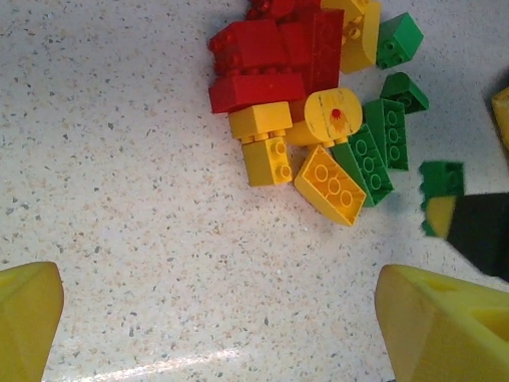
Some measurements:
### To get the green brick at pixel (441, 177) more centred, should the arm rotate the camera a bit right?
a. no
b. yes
b

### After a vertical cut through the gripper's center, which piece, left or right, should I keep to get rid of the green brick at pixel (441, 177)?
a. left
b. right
a

